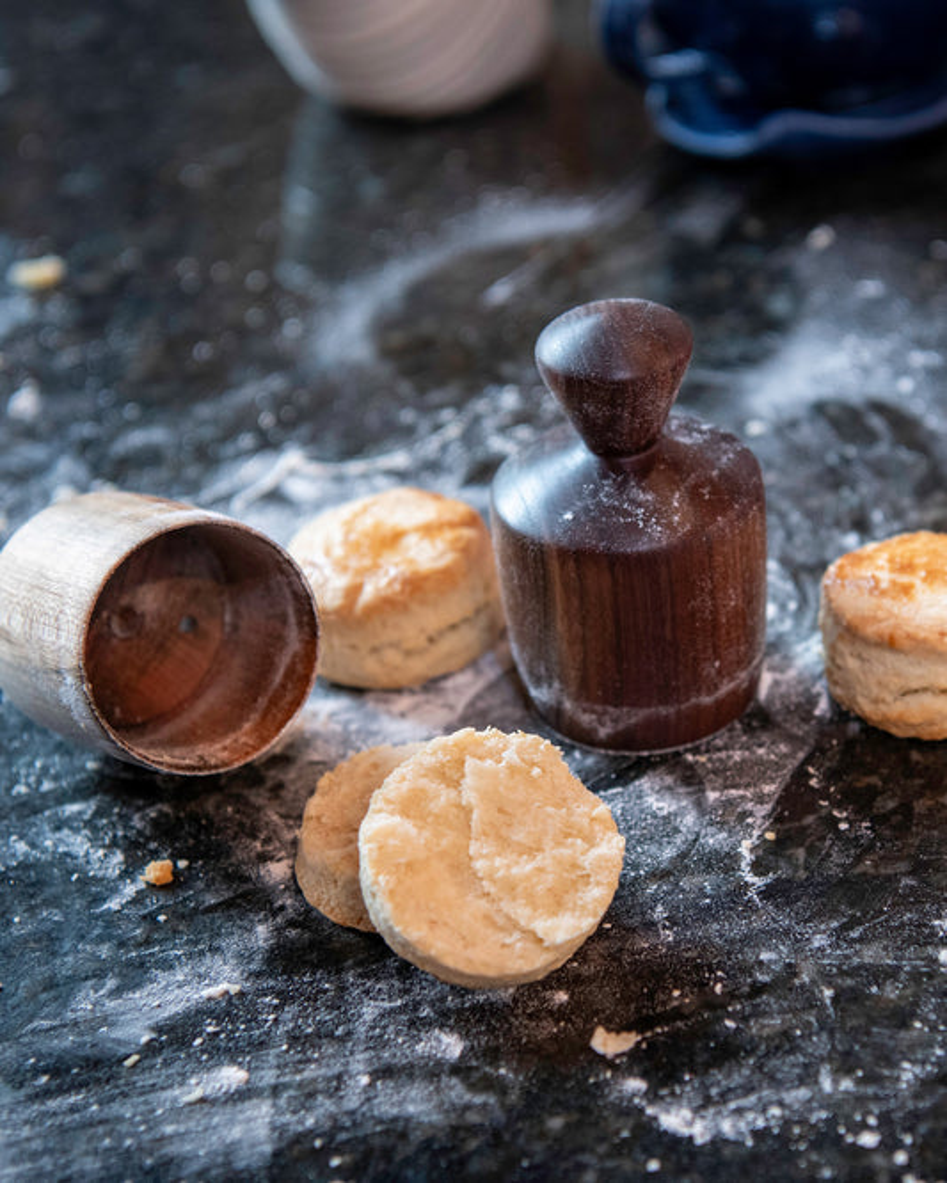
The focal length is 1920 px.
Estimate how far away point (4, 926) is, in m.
0.494
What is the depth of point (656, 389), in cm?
46.0
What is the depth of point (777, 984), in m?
0.449
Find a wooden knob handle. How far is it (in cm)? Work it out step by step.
Location: (615, 370)
Edges: (615, 301), (617, 455)
Size in the image = √((617 - 615)² + (455 - 301)²) = 154 px
Physical size ≈ 3.7 cm
Depth = focal length × physical size / size in the image = 1920 × 3.7 / 154 = 46.1 cm
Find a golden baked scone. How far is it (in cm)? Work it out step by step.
Location: (487, 860)
Edges: (359, 832), (615, 889)
Size in the image = √((615 - 359)² + (889 - 832)²) = 262 px
Physical size ≈ 6.1 cm
Depth = focal length × physical size / size in the image = 1920 × 6.1 / 262 = 44.7 cm
